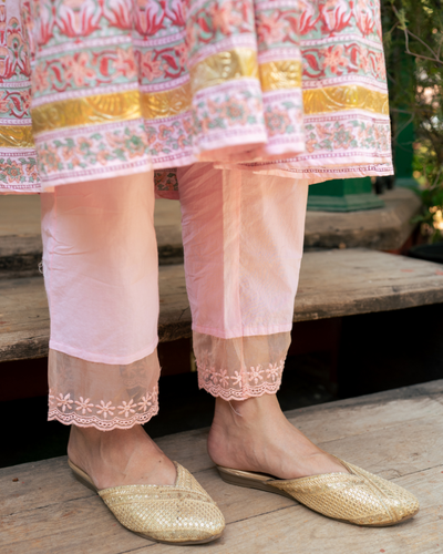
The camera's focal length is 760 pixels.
- Tell me if the pink trouser would slide into a 50 centimeters opening without touching the sides. Answer yes or no.
- yes
- Along whichever side is longest, how long is the embroidered gold shoe at 337,493? A rough figure will do.
- roughly 23 centimeters
